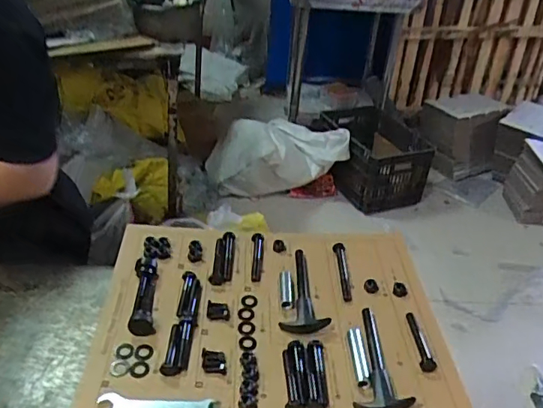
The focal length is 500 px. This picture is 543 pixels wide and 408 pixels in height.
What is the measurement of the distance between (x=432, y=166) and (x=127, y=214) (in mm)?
1648

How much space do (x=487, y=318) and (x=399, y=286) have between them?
1.370 metres

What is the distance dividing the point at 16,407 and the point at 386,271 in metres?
0.457

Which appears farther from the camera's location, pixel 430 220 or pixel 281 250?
pixel 430 220

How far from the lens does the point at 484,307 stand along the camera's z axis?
5.992 feet

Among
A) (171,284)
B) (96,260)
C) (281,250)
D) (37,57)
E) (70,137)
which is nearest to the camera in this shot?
(171,284)

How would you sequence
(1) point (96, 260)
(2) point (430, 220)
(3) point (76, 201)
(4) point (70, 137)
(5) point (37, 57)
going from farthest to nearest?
(2) point (430, 220) > (4) point (70, 137) > (1) point (96, 260) > (3) point (76, 201) > (5) point (37, 57)

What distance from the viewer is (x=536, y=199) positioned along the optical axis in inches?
94.27

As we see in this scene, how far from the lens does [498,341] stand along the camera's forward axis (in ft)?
5.584

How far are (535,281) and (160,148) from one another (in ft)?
5.902

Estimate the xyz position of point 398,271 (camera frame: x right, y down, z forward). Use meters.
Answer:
(0.161, 0.085, 0.632)

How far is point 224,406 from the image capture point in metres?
0.485

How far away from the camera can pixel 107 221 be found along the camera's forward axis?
1.719m

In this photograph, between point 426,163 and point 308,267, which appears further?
point 426,163

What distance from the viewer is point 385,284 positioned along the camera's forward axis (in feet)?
2.037

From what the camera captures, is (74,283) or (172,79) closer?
(74,283)

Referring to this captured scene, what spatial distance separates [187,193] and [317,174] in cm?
64.3

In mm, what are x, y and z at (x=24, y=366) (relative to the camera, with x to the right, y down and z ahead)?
(-294, 193, 592)

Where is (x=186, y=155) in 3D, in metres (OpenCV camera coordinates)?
(-0.436, -0.248, 2.548)

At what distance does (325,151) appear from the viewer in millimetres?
2443

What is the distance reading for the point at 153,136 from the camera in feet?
8.418

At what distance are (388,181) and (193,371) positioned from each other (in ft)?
6.692

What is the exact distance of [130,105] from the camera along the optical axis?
2532 millimetres
